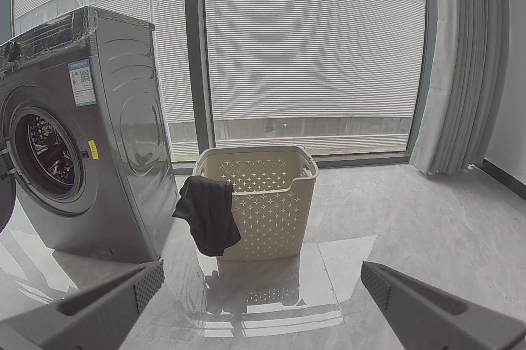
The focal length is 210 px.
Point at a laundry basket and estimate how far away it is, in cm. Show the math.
Pixel: (274, 179)
Edge pixels: (254, 147), (259, 259)
Size in the image = √((259 - 254)² + (259 - 147)²) = 112 px
Actual size ≈ 41.7 cm
Distance = focal length · actual size / size in the image = 210 · 41.7 / 112 = 78.2 cm
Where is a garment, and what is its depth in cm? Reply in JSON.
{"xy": [205, 199], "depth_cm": 56.7}
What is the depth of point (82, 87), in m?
0.420
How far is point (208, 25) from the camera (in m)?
1.048
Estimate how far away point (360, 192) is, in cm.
112.7
